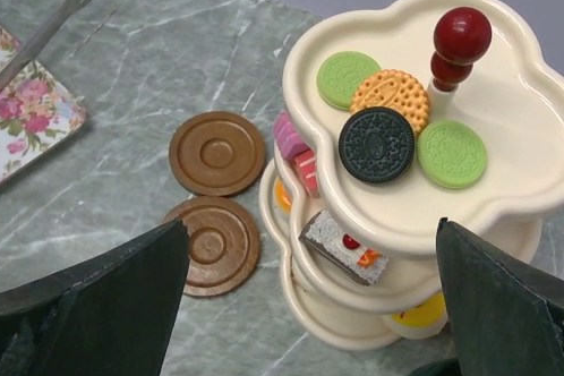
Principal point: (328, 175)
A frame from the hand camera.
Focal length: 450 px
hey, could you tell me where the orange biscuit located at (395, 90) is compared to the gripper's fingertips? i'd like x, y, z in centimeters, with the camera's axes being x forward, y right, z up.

(12.2, 4.7, 7.0)

